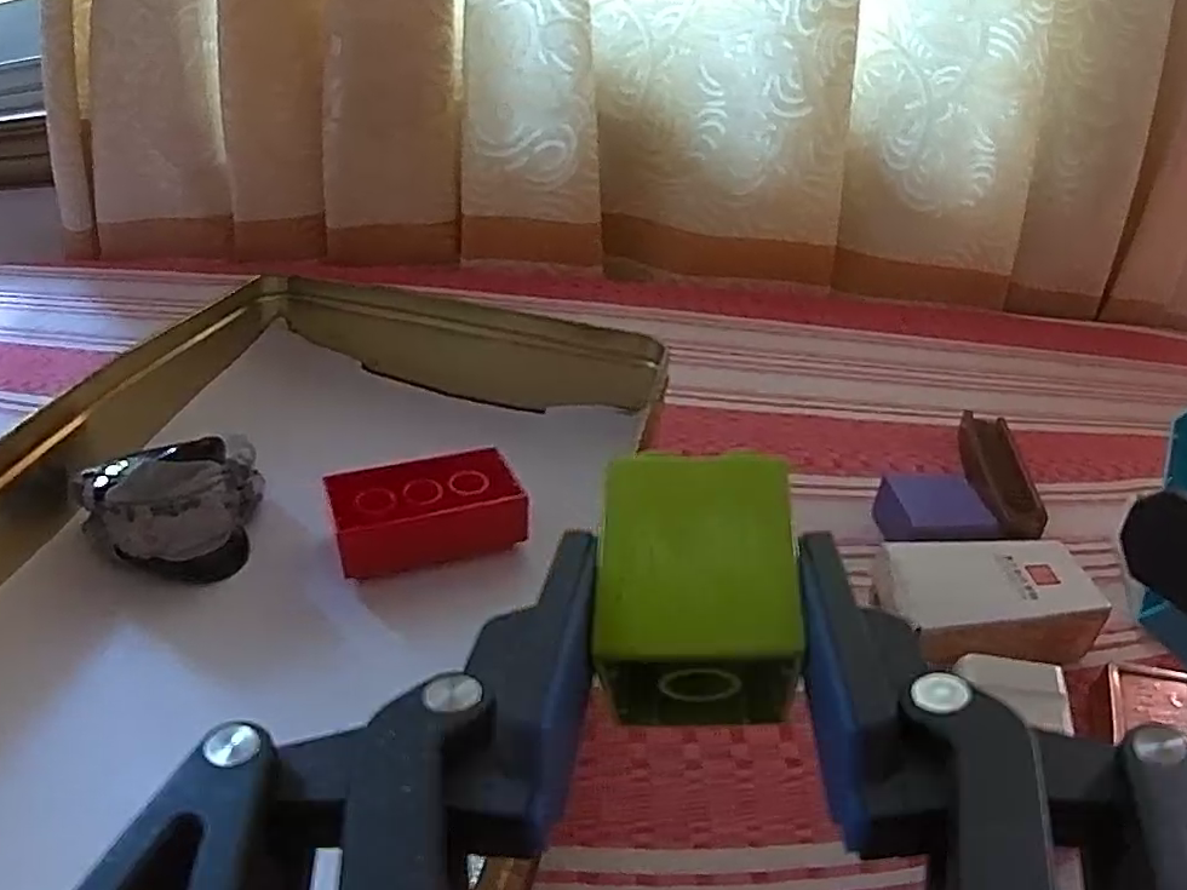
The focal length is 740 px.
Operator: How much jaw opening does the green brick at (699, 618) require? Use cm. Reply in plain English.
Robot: That'd be about 3 centimetres.
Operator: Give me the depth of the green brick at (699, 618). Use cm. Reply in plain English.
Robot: Its depth is about 10 centimetres.
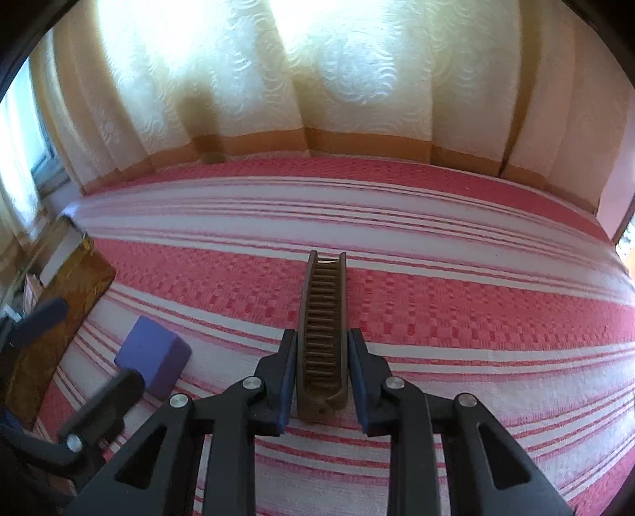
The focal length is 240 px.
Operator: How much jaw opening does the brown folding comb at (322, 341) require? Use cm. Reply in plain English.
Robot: That'd be about 2 centimetres.
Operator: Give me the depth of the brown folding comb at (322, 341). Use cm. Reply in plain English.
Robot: Its depth is about 11 centimetres.
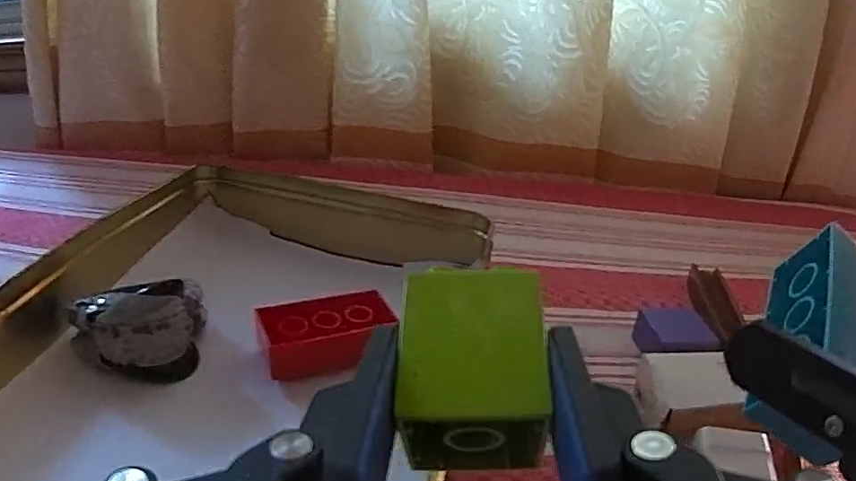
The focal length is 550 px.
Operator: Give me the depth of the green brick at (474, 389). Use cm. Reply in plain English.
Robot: Its depth is about 10 centimetres.
